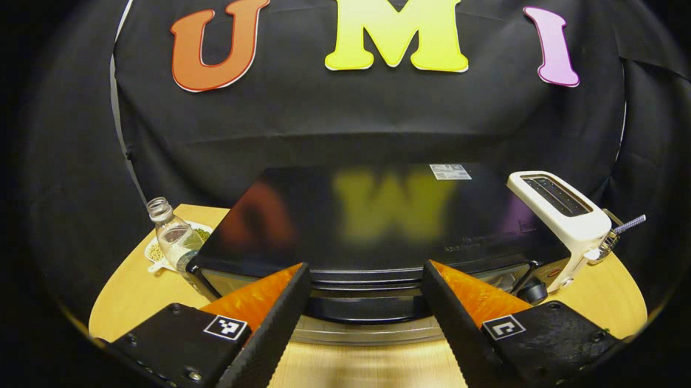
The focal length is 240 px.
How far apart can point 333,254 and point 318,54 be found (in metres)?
0.485

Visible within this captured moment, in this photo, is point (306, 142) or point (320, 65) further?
point (306, 142)

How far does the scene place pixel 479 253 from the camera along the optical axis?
0.141 metres

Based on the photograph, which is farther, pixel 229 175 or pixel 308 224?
pixel 229 175

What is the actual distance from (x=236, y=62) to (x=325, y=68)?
227 mm

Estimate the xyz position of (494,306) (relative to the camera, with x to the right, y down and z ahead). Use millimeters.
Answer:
(65, 60, 80)

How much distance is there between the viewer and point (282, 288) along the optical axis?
116 millimetres

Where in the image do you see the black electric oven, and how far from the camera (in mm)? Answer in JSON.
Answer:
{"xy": [373, 222], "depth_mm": 187}

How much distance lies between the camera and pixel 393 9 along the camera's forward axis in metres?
0.371

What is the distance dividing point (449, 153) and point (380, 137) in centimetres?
17.0

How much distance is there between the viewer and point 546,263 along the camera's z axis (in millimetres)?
119

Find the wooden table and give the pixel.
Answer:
(357,376)

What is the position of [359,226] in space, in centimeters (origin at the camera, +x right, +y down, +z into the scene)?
(1.0, 2.9, 18.3)

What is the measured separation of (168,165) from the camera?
0.579 meters

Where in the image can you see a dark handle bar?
(365, 307)

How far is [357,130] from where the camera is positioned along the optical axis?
512 millimetres

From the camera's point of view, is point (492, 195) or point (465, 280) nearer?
point (465, 280)

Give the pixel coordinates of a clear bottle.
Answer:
(170, 233)

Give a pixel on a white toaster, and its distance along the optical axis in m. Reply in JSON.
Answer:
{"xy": [561, 214], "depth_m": 0.202}

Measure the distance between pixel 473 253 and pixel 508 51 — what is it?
575mm

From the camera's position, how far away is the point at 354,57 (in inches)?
17.14

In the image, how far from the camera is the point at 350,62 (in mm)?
440
